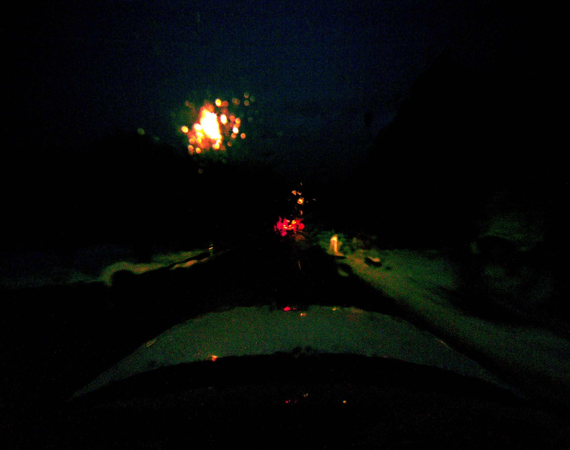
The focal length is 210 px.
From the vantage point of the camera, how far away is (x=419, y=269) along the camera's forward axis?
6.43 meters

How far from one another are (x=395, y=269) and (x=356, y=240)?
595 centimetres

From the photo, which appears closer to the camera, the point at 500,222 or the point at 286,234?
the point at 500,222

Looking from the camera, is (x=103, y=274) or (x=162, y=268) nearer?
(x=103, y=274)

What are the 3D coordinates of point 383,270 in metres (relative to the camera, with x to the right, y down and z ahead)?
(2.99, 1.46, 6.75)

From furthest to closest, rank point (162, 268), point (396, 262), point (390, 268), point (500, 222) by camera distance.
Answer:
1. point (162, 268)
2. point (396, 262)
3. point (390, 268)
4. point (500, 222)

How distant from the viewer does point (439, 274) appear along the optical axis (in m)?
5.73

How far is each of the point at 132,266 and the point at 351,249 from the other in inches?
473

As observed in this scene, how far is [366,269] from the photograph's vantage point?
7031 mm

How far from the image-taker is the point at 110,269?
9.33m

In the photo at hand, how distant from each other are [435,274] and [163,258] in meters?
13.1

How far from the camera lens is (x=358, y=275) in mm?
6321

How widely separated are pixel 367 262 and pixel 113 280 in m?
9.44

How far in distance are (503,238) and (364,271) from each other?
12.3 feet

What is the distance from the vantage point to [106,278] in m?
7.91

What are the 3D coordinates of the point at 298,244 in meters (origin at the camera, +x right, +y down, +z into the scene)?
(0.77, 1.58, 16.75)

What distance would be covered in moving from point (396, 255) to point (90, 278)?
12.2 metres

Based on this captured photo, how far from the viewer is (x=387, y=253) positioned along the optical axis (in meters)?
10.6

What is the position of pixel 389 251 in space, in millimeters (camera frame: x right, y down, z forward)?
(5029, 1369, 10668)

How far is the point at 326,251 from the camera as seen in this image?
1211 cm

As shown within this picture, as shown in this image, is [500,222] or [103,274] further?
[103,274]

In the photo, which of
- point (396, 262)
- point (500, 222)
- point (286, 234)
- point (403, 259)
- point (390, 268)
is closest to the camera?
point (500, 222)

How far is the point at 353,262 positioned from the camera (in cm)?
838
